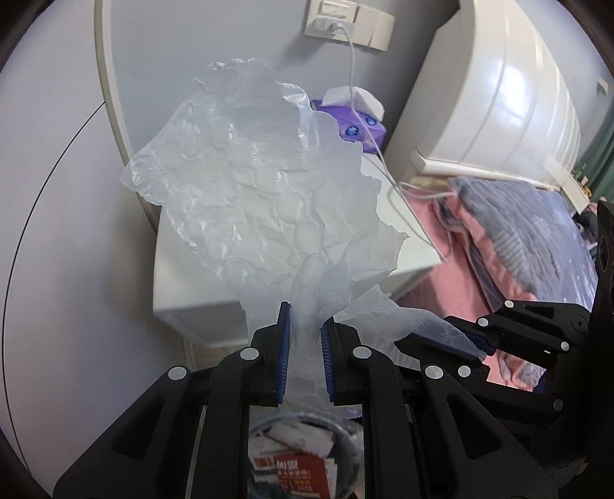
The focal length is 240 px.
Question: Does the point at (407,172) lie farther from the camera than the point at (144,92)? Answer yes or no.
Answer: Yes

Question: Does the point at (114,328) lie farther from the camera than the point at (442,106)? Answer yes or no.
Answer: No

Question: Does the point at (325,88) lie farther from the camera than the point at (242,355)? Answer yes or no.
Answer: Yes

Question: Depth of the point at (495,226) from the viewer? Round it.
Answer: About 13 inches

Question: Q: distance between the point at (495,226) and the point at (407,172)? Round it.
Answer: About 10 inches

